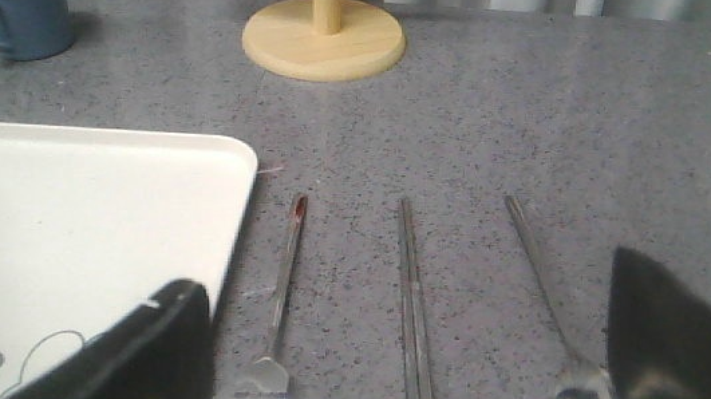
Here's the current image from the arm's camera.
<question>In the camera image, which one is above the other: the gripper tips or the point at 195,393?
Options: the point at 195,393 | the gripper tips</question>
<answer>the gripper tips</answer>
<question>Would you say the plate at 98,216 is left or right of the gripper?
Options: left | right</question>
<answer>left</answer>
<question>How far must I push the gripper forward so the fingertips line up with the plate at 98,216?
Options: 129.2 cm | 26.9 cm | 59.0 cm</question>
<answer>26.9 cm</answer>
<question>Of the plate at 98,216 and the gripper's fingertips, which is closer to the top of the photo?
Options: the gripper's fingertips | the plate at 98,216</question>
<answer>the plate at 98,216</answer>
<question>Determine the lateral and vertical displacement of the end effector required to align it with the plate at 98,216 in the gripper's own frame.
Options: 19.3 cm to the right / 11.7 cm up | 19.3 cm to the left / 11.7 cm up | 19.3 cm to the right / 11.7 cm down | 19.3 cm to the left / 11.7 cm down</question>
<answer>19.3 cm to the left / 11.7 cm down</answer>
